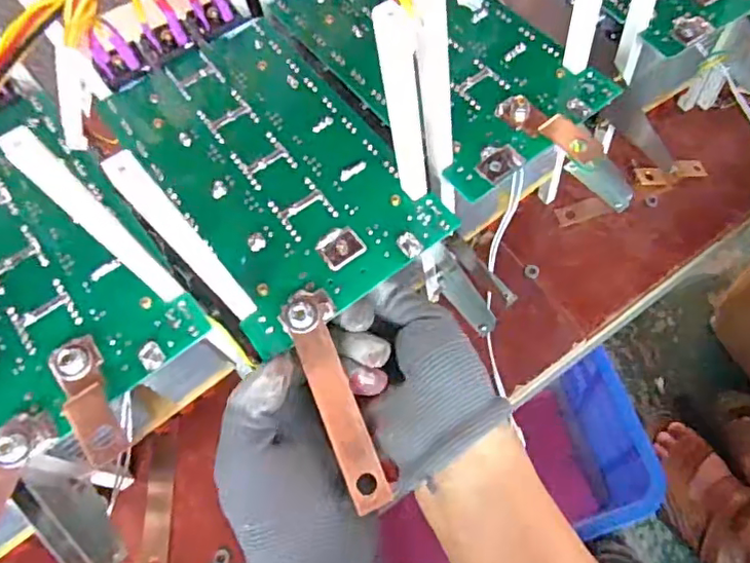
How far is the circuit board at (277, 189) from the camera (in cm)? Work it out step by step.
Endpoints: (195, 48), (361, 299)
Actual span ≈ 18.6 cm
Span in pixels = √((361 − 195)² + (299 − 48)²) = 301 px
Focal length ≈ 590 px
Depth = focal length × actual span ÷ span in pixels = 590 × 18.6 ÷ 301 = 36.5 cm
